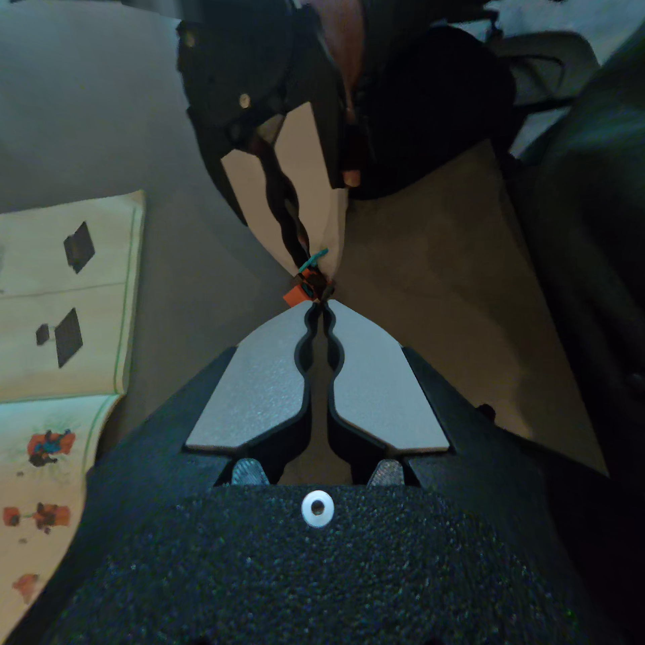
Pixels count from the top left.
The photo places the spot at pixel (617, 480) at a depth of 0.182 m.
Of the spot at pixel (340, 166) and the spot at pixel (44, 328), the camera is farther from the spot at pixel (44, 328).
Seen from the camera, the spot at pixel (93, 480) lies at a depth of 0.200 m.
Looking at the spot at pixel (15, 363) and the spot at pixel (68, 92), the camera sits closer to the spot at pixel (15, 363).
